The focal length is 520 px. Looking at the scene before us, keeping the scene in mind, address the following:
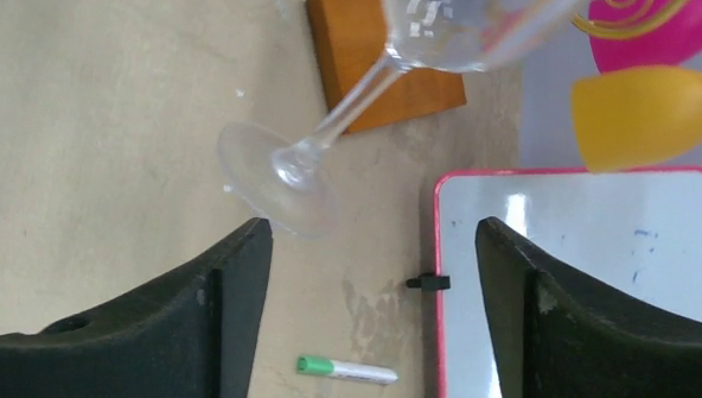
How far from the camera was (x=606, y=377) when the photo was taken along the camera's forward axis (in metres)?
0.065

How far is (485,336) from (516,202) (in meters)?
0.135

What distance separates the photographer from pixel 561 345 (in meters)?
0.081

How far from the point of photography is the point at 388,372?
47.9 centimetres

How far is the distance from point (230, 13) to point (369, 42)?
0.449ft

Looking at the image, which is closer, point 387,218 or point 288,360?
point 288,360

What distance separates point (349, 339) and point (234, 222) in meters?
0.156

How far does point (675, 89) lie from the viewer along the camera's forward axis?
1.156 feet

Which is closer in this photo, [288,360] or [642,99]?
[642,99]

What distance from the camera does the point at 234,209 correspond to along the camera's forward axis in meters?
0.376

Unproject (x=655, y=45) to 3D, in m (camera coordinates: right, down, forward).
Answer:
(0.254, -0.128, 0.408)

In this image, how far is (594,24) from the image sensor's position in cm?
38.9

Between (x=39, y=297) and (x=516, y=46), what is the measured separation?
27.0cm

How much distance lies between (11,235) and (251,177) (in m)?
0.154

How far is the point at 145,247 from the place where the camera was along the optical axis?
327 millimetres

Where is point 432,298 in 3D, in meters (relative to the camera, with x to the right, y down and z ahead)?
(0.086, 0.104, 0.544)

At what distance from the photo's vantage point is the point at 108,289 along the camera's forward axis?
310 mm

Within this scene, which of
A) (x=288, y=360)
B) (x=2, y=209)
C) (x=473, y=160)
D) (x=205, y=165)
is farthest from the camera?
(x=473, y=160)

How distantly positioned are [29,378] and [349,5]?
0.440m

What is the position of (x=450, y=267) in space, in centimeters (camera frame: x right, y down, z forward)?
(9.8, 6.7, 50.7)

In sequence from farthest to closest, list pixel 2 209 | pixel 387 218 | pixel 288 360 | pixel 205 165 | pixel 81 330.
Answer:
pixel 387 218
pixel 288 360
pixel 205 165
pixel 2 209
pixel 81 330

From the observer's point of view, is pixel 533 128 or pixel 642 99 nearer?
pixel 642 99

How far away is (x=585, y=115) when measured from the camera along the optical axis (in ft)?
1.258
